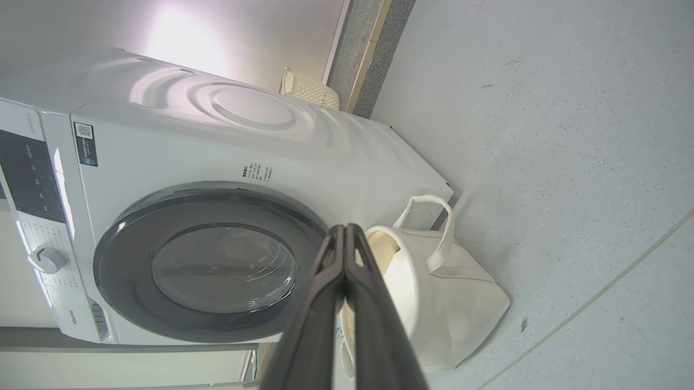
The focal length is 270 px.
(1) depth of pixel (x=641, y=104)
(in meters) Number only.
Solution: 0.354
